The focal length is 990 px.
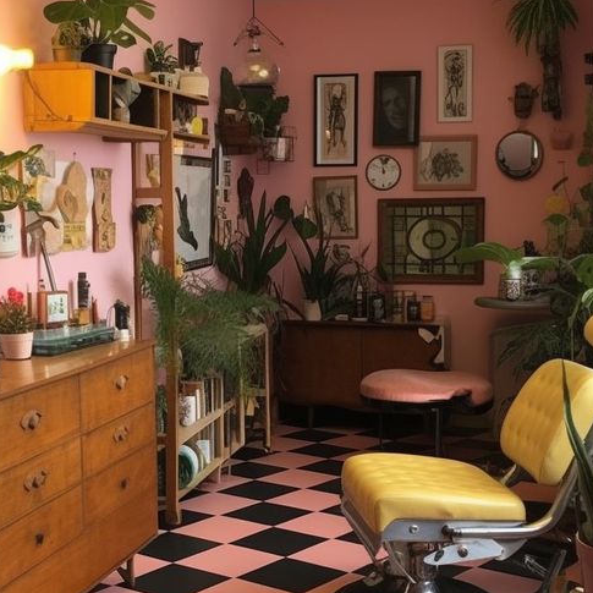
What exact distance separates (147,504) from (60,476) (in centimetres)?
77

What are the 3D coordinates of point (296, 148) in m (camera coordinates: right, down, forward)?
(0.00, -1.01, 6.83)

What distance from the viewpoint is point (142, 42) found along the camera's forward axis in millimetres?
5049

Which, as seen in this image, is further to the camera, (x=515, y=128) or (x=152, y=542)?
(x=515, y=128)

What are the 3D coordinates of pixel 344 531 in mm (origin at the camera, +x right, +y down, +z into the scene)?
(219, 1079, 4529)

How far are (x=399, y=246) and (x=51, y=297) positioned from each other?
3312 mm

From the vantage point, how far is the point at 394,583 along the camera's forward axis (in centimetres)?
372

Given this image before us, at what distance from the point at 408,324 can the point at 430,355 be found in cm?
24

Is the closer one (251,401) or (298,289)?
(251,401)

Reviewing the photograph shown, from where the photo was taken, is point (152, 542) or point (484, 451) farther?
point (484, 451)

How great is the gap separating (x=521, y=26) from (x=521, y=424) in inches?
134

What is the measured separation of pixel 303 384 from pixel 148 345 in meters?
2.62

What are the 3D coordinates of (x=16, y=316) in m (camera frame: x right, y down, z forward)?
(-0.99, 0.07, 3.47)

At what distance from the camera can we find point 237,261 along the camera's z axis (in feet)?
20.5

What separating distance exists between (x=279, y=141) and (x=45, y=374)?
11.9 feet

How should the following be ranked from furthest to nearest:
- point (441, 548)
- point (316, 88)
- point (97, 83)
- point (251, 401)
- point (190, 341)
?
1. point (316, 88)
2. point (251, 401)
3. point (190, 341)
4. point (97, 83)
5. point (441, 548)

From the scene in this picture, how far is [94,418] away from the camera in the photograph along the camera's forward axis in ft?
11.4

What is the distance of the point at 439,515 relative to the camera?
129 inches

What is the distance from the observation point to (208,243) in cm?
594

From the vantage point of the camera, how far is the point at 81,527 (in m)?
3.39

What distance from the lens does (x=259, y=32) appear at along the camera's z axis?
20.8 feet

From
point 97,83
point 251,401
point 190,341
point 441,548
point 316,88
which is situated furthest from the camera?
point 316,88

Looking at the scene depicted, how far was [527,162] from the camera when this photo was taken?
6.45 meters
